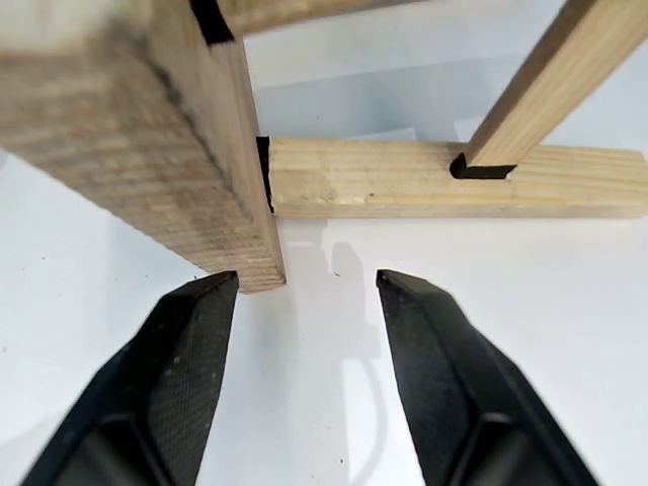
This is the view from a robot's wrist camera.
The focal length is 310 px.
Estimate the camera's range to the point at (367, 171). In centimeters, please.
The camera is 15.2 cm from the point at (367, 171).
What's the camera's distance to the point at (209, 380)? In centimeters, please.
I'd estimate 7.8 cm.
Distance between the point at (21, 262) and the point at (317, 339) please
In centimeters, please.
Best guess: 16.2 cm.
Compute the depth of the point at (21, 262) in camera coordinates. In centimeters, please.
16.2 cm from the camera.
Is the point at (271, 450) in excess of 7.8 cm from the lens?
Yep
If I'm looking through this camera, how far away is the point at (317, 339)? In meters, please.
About 0.154 m from the camera.
